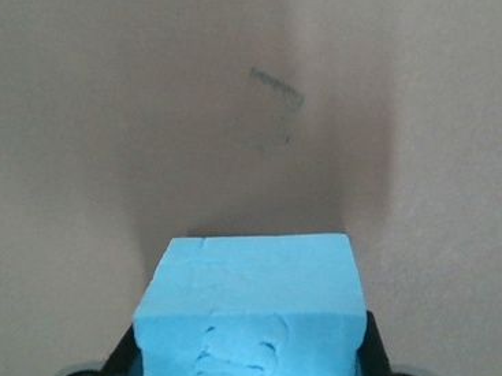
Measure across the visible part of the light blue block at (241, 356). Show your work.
Actual size ≈ 5.1 cm
Endpoints: (144, 356), (354, 356)
Apparent size = 354 - 144 = 210 px
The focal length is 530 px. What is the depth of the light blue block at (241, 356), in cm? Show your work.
Distance from the camera = focal length * actual size / apparent size = 530 * 5.1 / 210 = 12.9 cm
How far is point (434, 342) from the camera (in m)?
0.19
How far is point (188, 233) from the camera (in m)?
0.19
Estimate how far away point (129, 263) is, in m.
0.19
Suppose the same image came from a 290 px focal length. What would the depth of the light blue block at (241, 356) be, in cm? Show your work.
Distance from the camera = focal length * actual size / apparent size = 290 * 5.1 / 210 = 7.0 cm
